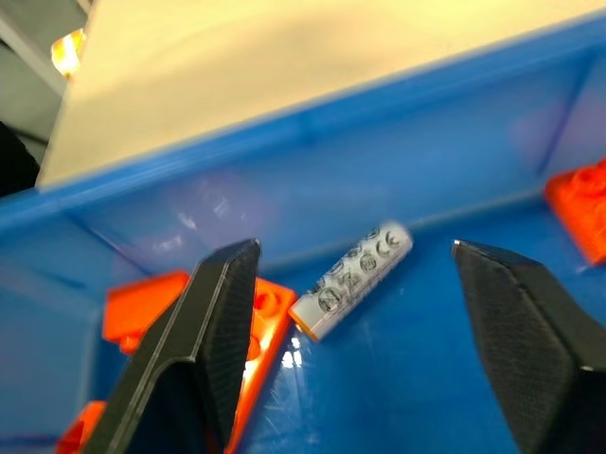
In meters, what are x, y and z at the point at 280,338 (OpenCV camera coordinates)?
(-0.006, 0.041, 0.138)

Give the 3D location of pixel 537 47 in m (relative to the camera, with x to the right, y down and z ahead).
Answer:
(0.064, -0.048, 0.098)

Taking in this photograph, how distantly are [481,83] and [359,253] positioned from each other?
68mm

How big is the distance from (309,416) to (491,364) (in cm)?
6.8

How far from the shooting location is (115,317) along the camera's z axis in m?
0.146

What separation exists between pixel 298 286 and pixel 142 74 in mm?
212

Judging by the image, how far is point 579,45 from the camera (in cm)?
9.7

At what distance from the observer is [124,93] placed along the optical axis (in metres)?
0.261

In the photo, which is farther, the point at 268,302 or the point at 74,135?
the point at 74,135

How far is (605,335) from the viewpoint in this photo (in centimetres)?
5.9

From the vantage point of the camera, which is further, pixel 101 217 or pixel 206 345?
pixel 101 217

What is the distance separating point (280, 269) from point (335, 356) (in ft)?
0.131

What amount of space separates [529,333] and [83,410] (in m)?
0.150

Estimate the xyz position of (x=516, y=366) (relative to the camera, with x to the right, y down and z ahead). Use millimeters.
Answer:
(42, 27, 71)

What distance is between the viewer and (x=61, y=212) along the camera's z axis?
11.3 centimetres

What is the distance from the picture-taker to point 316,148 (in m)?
0.107

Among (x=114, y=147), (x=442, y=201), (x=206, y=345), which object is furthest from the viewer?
(x=114, y=147)

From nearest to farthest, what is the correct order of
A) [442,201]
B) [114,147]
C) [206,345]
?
[206,345]
[442,201]
[114,147]

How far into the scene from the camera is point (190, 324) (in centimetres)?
6.4

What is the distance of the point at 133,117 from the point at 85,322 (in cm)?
14.5

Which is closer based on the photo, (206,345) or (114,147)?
(206,345)

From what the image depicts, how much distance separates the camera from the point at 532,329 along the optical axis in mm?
65

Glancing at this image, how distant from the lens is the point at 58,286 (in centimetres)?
13.9
